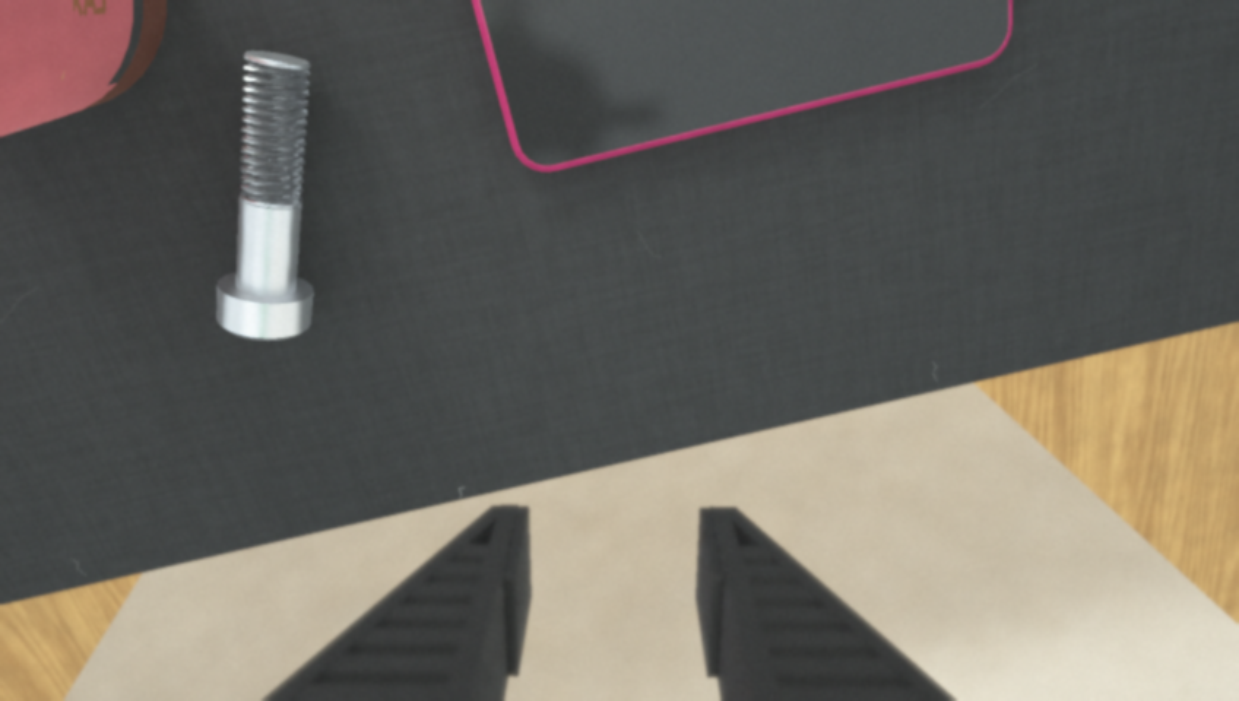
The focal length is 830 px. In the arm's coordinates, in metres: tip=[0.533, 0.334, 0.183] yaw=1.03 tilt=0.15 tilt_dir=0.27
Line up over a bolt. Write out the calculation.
Bolt: at (269, 205)
Where the gripper would land: (562, 238)
Gap right in the image: about -0.078 m
Gap up in the image: about 0.016 m
Image right, in the arm's axes = (cos(yaw), sin(yaw)) = (cos(1.03), sin(1.03)) = (0.515, 0.857)
Image up, in the arm's axes = (-sin(yaw), cos(yaw)) = (-0.857, 0.515)
Move = gap right * image right + gap up * image up = -0.078 * (0.515, 0.857) + 0.016 * (-0.857, 0.515) = (-0.054, -0.059) m
Target = tip + move = (0.533, 0.334) + (-0.054, -0.059) = (0.479, 0.275) m
Length of the move = sqrt((-0.054)^2 + (-0.059)^2) = 0.080 m
Lined up before the move (within 0.02 m)? 0.080 >= 0.02, so no
